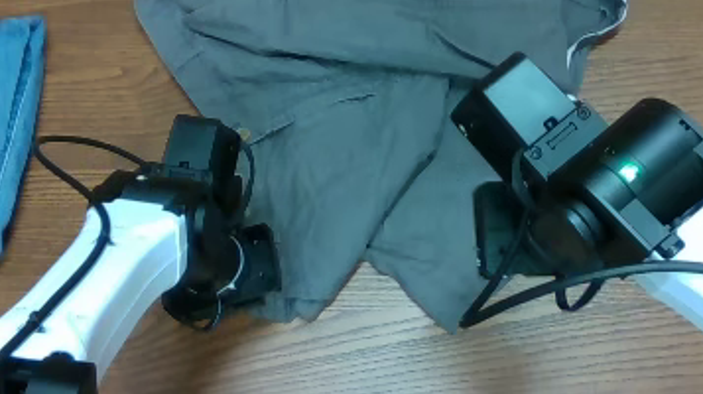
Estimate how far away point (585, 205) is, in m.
0.449
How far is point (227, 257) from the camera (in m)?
0.748
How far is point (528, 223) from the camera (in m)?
0.579
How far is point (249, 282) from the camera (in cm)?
79.3
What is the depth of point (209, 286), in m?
0.750
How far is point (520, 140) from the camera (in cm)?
51.1
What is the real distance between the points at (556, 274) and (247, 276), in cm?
29.6
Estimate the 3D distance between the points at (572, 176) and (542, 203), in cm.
9.2
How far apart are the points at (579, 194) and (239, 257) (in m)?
0.402
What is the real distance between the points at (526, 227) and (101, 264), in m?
0.267
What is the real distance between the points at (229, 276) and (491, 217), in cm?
25.5
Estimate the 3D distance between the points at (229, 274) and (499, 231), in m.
0.257
